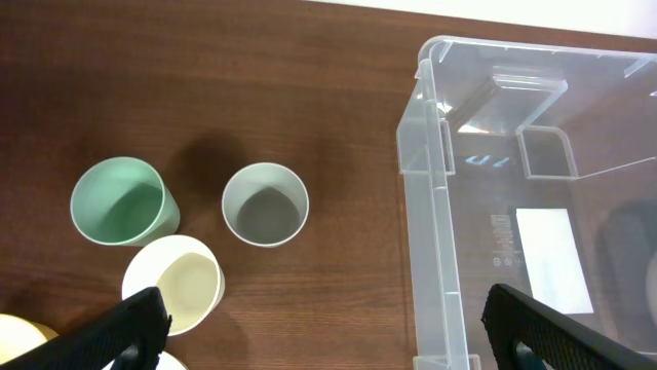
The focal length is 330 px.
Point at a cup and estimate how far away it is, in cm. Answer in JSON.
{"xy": [124, 207], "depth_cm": 35.1}
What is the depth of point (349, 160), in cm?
41.5
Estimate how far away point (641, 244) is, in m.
0.404
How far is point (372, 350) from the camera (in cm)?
34.6
